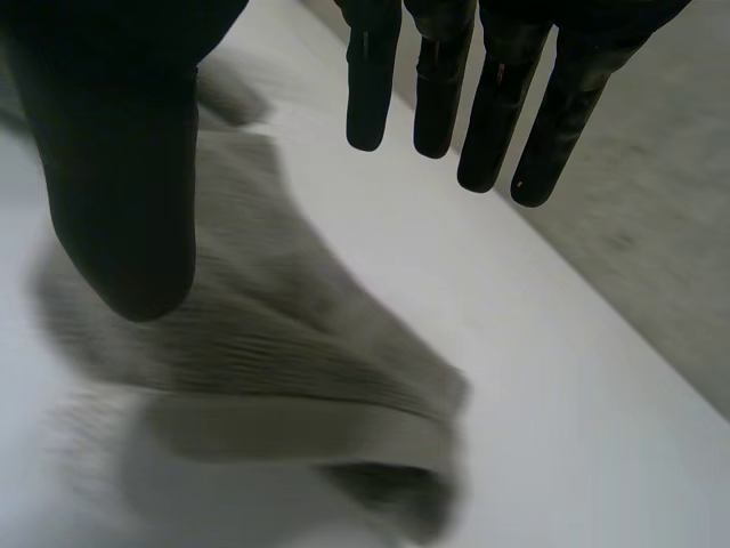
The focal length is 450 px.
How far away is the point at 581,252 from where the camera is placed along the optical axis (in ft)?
2.105

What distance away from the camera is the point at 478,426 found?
400 millimetres

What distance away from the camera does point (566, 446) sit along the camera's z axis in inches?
16.90

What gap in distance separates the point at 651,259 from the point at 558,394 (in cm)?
25.8

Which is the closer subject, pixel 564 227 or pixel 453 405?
pixel 453 405

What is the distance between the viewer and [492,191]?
696 millimetres

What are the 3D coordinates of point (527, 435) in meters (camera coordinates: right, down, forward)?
(0.155, 0.154, 0.417)

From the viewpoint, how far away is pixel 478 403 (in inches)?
16.42

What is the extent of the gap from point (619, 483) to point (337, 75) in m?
0.657

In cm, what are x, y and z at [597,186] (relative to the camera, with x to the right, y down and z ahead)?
(32.6, -11.5, 61.6)

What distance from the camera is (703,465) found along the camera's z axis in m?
0.498

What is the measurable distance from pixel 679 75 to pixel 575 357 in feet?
1.201

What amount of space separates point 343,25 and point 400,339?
664 millimetres

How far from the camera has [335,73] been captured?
2.370 ft

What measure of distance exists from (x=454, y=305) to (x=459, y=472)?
17.7 centimetres

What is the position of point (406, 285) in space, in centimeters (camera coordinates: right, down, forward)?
(4.8, 1.7, 47.3)

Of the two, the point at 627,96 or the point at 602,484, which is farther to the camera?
the point at 627,96

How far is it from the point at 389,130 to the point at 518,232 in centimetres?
24.0

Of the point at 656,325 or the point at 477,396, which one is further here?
the point at 656,325

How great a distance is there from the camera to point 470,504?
350mm

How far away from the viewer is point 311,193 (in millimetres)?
497
